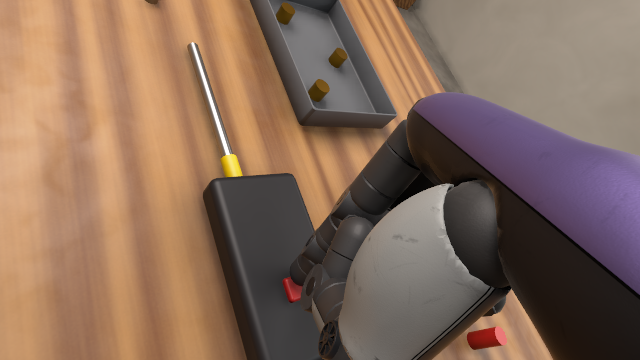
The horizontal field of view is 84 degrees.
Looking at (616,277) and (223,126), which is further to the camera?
(223,126)

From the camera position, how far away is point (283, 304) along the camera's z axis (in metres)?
0.28

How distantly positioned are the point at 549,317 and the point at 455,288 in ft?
0.11

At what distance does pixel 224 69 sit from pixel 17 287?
28.6 centimetres

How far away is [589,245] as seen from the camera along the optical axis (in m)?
0.08

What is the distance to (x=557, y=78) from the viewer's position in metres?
2.48

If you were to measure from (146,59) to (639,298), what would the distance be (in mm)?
404

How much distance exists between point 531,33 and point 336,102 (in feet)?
8.97

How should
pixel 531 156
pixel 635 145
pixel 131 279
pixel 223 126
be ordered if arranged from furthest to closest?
1. pixel 635 145
2. pixel 223 126
3. pixel 131 279
4. pixel 531 156

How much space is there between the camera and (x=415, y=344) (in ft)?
0.44

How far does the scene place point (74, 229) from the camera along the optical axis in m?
0.26

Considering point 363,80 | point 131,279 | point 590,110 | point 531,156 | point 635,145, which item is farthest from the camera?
point 590,110

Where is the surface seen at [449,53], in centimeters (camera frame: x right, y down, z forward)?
(111.5, -108.9, 306.8)

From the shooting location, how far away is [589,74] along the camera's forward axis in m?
2.34

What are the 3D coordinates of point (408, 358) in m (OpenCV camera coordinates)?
(0.034, 0.069, 0.138)

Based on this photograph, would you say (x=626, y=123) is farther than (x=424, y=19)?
No

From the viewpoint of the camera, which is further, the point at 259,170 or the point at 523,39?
the point at 523,39

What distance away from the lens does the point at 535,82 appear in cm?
258.0

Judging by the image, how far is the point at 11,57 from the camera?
289 millimetres

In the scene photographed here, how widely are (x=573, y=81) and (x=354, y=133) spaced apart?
2.60 metres

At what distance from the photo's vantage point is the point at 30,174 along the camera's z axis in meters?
0.26

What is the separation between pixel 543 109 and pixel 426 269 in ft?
9.64

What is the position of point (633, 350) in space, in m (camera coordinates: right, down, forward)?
(0.063, 0.034, 0.072)
